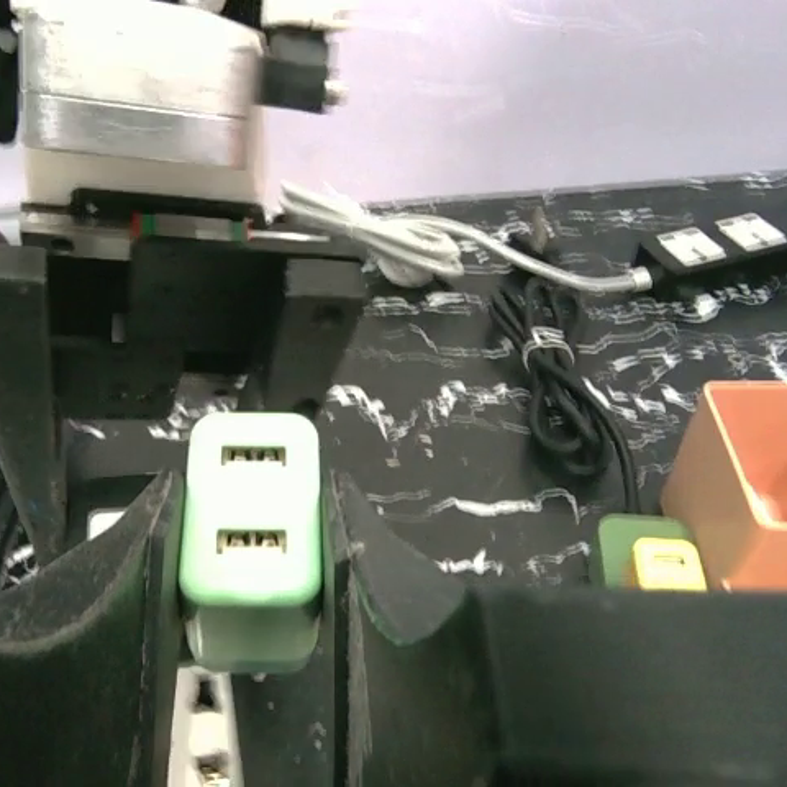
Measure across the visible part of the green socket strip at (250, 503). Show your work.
Real size ≈ 5.0 cm
Edges: (250, 413), (250, 671)
Apparent size = 671 − 413 = 258 px
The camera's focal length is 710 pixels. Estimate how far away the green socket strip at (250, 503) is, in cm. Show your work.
Depth = focal length × real size / apparent size = 710 × 5.0 / 258 = 13.8 cm
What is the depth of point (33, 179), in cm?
18.1
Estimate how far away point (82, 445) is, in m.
0.491
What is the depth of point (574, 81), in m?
0.617
